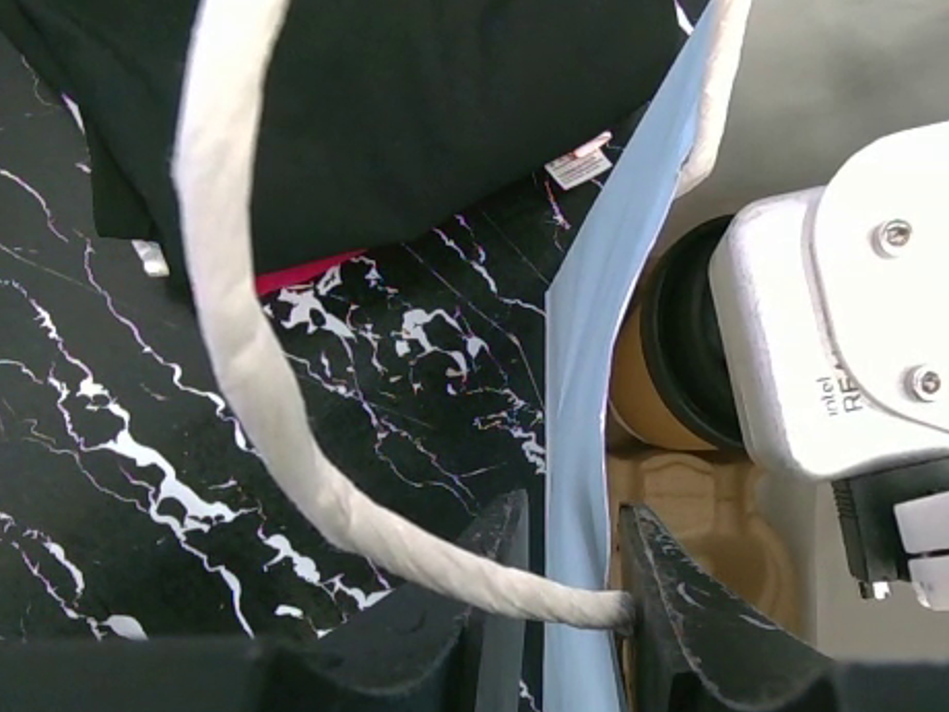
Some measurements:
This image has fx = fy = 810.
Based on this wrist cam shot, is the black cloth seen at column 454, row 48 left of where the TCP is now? Yep
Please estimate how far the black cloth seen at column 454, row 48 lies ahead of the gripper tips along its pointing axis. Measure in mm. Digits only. 270
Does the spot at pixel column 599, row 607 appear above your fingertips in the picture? Nope
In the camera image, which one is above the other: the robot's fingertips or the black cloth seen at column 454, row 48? The black cloth seen at column 454, row 48
